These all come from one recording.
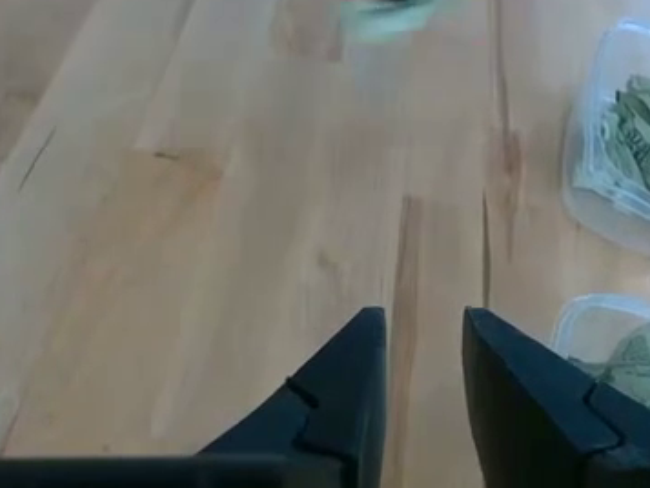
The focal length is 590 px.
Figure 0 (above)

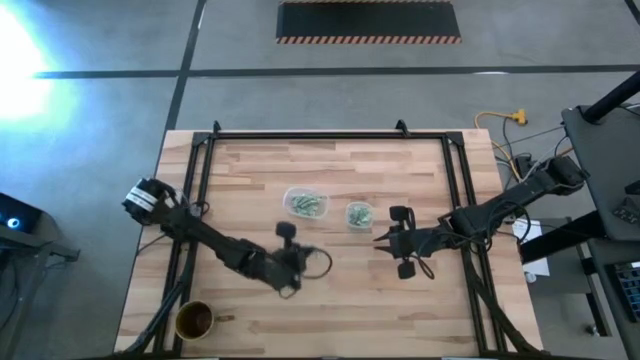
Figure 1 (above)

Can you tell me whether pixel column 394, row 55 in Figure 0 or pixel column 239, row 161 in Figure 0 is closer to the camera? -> Pixel column 239, row 161 in Figure 0.
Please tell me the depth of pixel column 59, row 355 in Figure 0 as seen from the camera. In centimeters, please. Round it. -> 23 centimetres.
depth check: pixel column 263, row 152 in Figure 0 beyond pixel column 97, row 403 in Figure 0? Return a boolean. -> True
